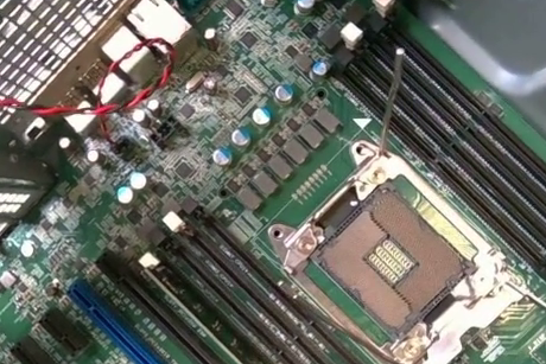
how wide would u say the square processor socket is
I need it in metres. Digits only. 0.058
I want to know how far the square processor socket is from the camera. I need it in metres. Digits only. 0.223
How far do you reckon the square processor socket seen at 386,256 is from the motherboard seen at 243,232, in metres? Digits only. 0.069
